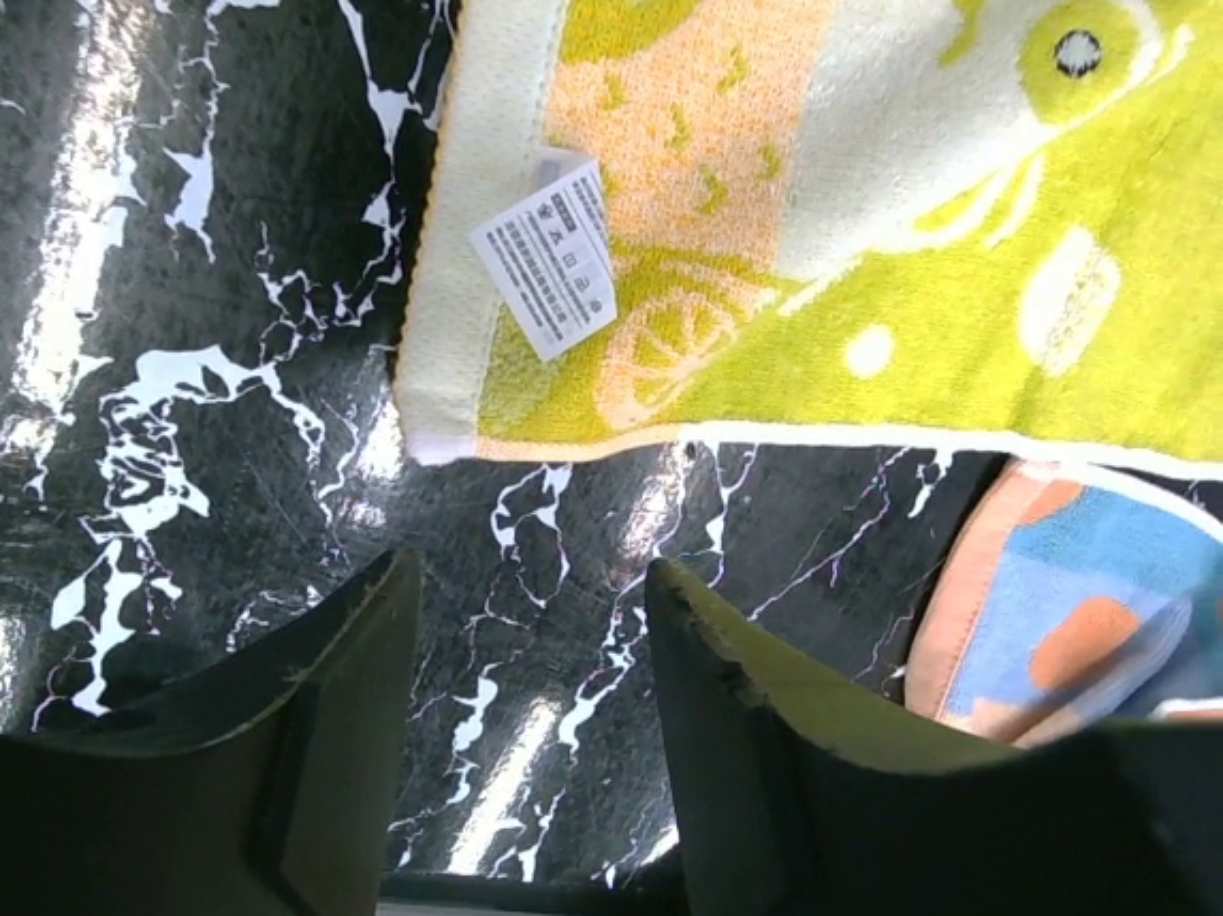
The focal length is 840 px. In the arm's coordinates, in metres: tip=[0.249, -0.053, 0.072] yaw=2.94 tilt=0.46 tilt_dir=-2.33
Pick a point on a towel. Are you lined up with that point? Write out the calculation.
Towel: pixel (912, 184)
Spot straight below the gripper: (479, 451)
Offset right in the picture ≈ 0.096 m
Offset up in the picture ≈ 0.058 m
Picture right, in the arm's axes = (cos(yaw), sin(yaw)) = (cos(2.94), sin(2.94)) = (-0.980, 0.200)
Picture up, in the arm's axes = (-sin(yaw), cos(yaw)) = (-0.200, -0.980)
Move = offset right * picture right + offset up * picture up = 0.096 * (-0.980, 0.200) + 0.058 * (-0.200, -0.980) = (-0.106, -0.038) m
New position = tip + move = (0.249, -0.053) + (-0.106, -0.038) = (0.143, -0.091) m
Distance to move = sqrt((-0.106)^2 + (-0.038)^2) = 0.113 m
Lined up (within 0.02 m)? 0.113 >= 0.02, so no
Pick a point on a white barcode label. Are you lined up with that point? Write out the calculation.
White barcode label: pixel (547, 257)
Spot straight below the gripper: (479, 451)
Offset right in the picture ≈ 0.016 m
Offset up in the picture ≈ 0.044 m
Picture right, in the arm's axes = (cos(yaw), sin(yaw)) = (cos(2.94), sin(2.94)) = (-0.980, 0.200)
Picture up, in the arm's axes = (-sin(yaw), cos(yaw)) = (-0.200, -0.980)
Move = offset right * picture right + offset up * picture up = 0.016 * (-0.980, 0.200) + 0.044 * (-0.200, -0.980) = (-0.024, -0.040) m
New position = tip + move = (0.249, -0.053) + (-0.024, -0.040) = (0.225, -0.093) m
Distance to move = sqrt((-0.024)^2 + (-0.040)^2) = 0.047 m
Lined up (within 0.02 m)? 0.047 >= 0.02, so no
